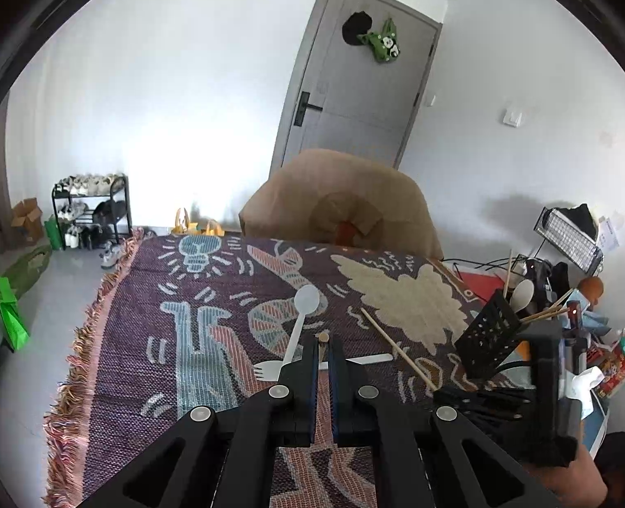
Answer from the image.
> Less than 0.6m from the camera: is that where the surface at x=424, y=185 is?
no
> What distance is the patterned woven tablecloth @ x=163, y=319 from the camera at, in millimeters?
274
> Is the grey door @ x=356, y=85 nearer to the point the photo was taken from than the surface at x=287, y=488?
no
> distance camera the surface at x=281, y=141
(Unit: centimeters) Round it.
150
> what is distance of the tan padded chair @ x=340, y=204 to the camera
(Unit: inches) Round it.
28
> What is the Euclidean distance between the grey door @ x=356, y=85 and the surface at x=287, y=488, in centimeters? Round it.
180
